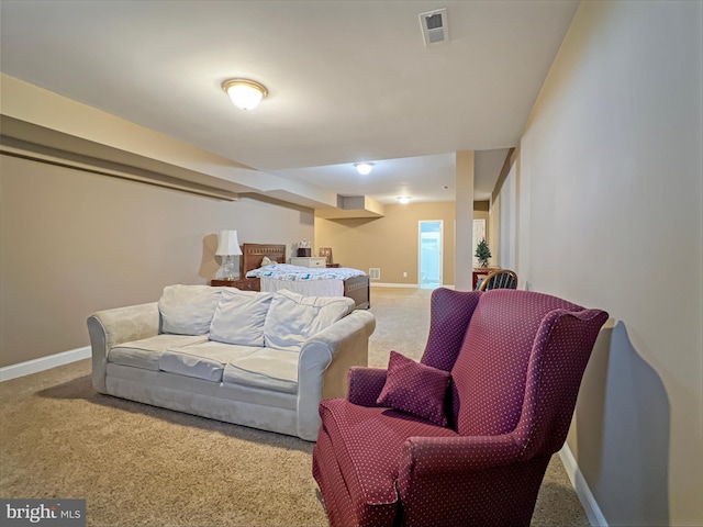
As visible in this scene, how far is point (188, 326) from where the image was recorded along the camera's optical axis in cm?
291

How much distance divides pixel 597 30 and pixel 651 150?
85cm

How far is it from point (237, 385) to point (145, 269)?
298 centimetres

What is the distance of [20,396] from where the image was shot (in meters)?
2.66

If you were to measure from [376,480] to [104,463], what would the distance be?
1659 mm

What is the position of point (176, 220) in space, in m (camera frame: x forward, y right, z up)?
(4.78, -2.50, 0.62)

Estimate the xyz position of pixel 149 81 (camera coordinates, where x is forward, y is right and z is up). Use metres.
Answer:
(2.50, -1.50, 1.36)

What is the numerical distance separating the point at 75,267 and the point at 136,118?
5.75ft

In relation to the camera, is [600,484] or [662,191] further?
[600,484]

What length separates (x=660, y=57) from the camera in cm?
100

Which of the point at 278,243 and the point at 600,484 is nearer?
the point at 600,484

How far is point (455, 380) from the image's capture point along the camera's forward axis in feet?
5.15

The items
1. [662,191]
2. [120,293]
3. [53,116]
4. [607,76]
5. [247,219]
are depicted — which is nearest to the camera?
[662,191]

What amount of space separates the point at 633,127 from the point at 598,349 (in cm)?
94

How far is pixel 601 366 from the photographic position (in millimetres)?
1475

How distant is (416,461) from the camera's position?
992 mm

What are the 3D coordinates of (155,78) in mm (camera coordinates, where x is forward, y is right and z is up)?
(2453, -1436, 1355)

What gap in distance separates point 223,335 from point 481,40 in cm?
277

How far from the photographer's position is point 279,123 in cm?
329

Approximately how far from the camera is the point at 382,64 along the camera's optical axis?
2.27 m

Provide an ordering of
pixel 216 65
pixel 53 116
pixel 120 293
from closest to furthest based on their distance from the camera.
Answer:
pixel 216 65, pixel 53 116, pixel 120 293

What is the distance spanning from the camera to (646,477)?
1.08m

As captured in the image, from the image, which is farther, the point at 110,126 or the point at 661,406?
the point at 110,126
